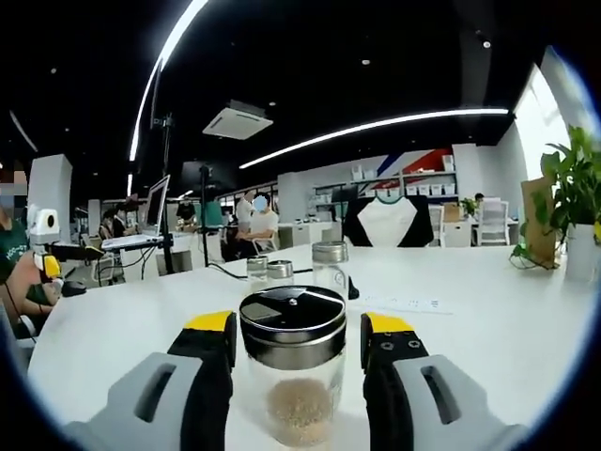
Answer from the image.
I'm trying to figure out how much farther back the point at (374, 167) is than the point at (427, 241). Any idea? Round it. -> About 427cm
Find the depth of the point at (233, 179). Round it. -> About 218cm
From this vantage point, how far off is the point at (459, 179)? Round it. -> About 339cm
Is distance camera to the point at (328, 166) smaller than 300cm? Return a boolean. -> False
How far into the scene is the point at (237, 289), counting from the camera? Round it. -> About 45cm
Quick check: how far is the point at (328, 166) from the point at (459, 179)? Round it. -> About 363cm
